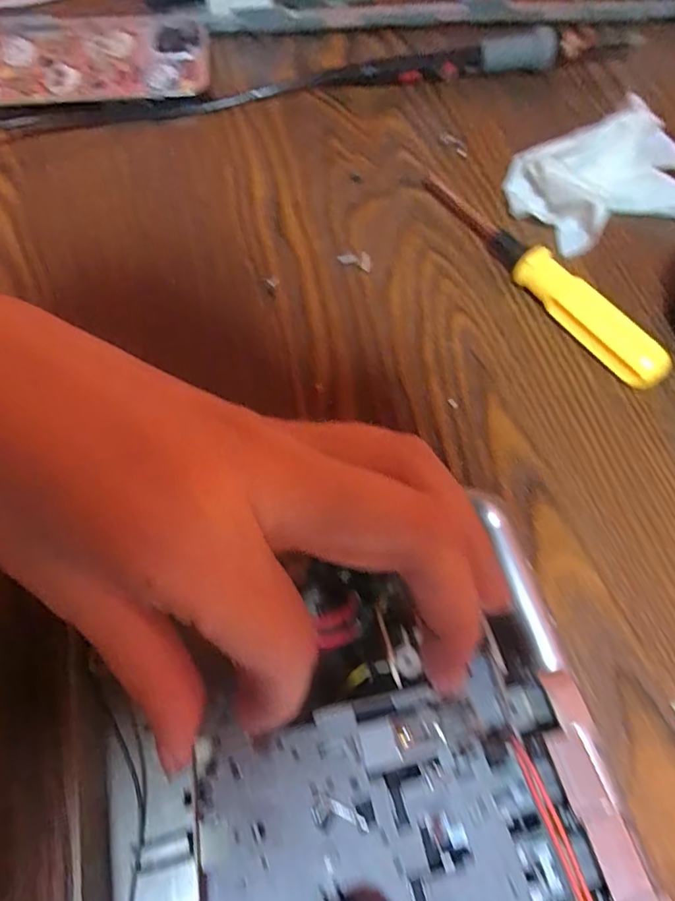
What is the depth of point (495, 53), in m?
0.298
